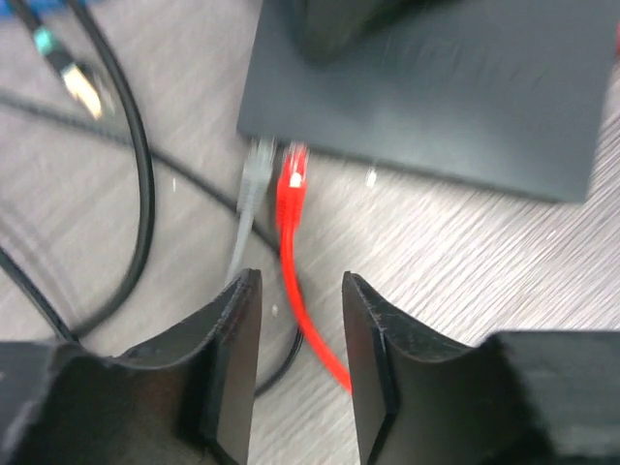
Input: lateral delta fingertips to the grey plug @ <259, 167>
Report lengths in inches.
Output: Estimate: 0.8 in to the left.
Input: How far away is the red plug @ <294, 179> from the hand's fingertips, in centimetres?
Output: I'd put it at 4.8 cm.
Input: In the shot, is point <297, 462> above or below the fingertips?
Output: In the shot, point <297, 462> is below the fingertips.
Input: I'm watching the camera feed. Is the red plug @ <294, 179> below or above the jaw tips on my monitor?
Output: The red plug @ <294, 179> appears above the jaw tips in the image.
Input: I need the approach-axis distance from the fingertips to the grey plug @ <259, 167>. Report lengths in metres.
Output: Around 0.058 m forward.
